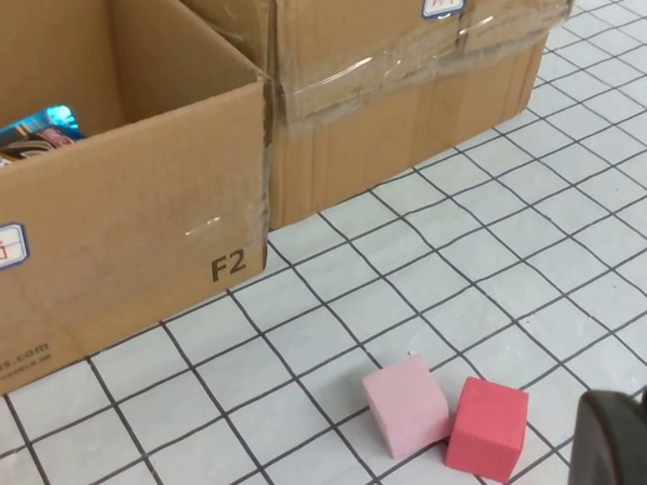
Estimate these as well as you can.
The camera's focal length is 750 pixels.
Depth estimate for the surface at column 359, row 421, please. 0.430 m
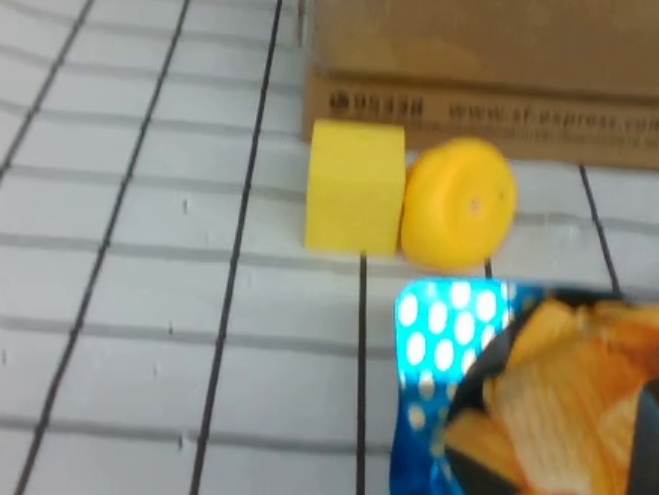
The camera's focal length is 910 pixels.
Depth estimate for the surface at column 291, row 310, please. 0.330 m
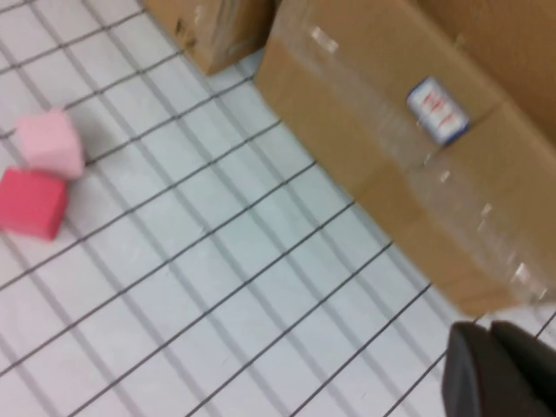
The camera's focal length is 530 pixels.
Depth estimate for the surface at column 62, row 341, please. 0.350 m
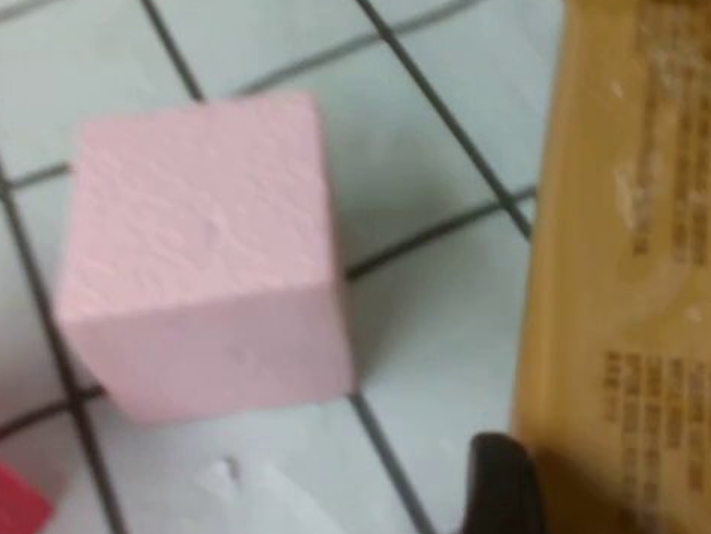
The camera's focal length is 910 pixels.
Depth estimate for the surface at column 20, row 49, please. 0.194 m
